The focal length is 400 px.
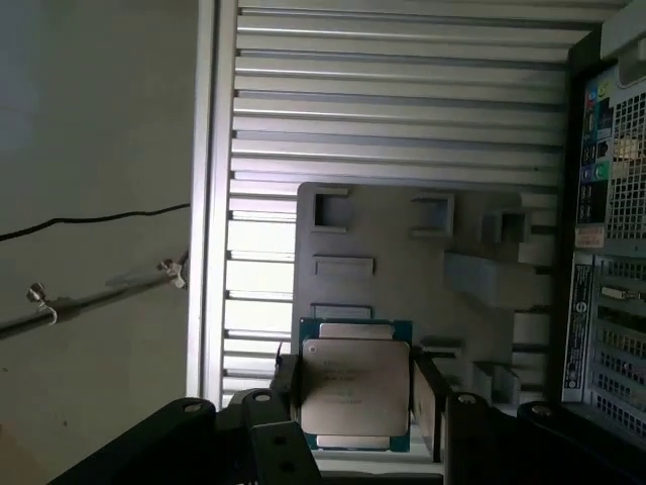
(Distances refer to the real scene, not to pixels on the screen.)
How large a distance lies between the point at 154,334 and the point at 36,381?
416 mm

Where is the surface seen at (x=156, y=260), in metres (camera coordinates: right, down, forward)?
(-0.515, 0.039, 1.227)

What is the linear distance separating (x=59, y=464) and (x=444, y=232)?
4.972 feet

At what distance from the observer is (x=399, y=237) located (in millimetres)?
387

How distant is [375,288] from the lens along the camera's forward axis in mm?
389

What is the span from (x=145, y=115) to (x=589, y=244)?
1.228 meters

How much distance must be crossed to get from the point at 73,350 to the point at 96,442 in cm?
30.8

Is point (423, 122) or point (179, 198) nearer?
point (423, 122)

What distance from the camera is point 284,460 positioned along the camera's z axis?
84mm

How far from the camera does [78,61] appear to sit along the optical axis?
120.9cm

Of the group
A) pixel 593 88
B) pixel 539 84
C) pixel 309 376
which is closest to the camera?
pixel 309 376

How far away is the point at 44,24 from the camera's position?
1207mm

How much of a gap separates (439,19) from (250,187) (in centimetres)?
24.5

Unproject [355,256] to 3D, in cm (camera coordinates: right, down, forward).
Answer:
(3.1, 0.8, 38.7)

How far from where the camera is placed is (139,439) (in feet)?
0.293

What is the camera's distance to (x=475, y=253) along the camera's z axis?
15.20 inches

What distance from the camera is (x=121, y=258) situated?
1229mm

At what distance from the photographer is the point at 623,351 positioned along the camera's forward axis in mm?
327

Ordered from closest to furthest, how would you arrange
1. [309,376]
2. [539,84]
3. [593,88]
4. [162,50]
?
1. [309,376]
2. [593,88]
3. [539,84]
4. [162,50]

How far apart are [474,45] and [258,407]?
0.399 metres

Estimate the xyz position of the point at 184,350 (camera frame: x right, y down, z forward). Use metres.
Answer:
(-0.436, 0.320, 1.240)

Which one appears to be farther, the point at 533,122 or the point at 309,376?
the point at 533,122

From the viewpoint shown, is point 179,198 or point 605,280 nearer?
point 605,280
